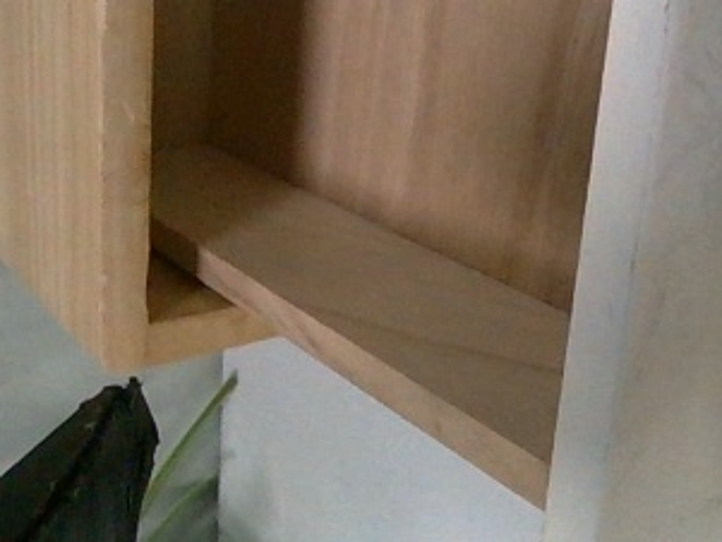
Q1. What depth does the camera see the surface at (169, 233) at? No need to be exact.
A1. Around 25 centimeters.

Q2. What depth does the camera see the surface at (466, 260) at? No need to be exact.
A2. Around 23 centimeters.

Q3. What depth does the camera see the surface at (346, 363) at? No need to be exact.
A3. Around 20 centimeters.

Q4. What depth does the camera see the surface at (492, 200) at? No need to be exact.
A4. Around 22 centimeters.

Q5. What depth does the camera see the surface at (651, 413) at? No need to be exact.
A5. Around 12 centimeters.

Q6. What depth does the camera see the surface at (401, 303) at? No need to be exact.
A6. Around 21 centimeters.

